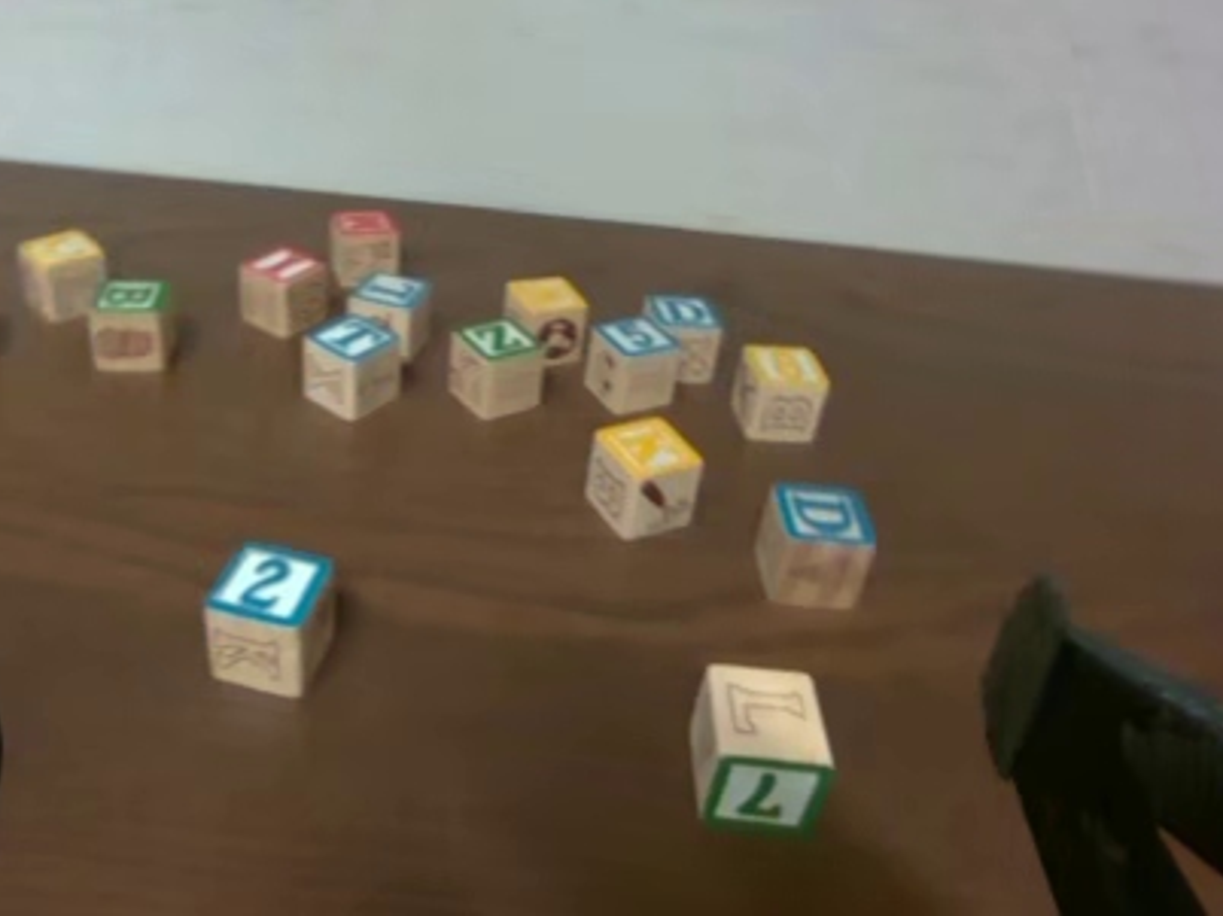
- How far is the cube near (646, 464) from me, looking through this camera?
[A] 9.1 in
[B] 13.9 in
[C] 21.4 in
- [B] 13.9 in
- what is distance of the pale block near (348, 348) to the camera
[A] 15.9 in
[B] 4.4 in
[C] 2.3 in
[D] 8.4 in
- [A] 15.9 in
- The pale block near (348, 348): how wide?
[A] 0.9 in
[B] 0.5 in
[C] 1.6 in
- [C] 1.6 in
